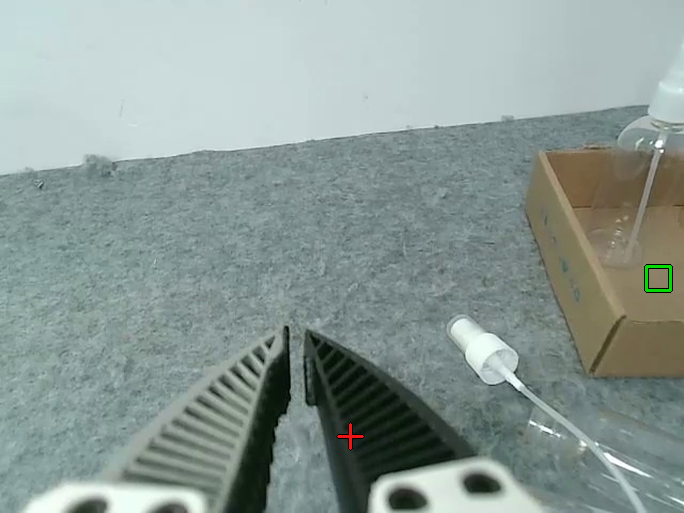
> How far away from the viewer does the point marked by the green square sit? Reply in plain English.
The point marked by the green square is at a depth of 382 millimeters.
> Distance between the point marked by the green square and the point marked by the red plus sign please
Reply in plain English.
The segment joining the point marked by the green square and the point marked by the red plus sign has a length of 383 millimeters.
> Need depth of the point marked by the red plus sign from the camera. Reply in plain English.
The point marked by the red plus sign appears at a camera distance of 92 millimeters.
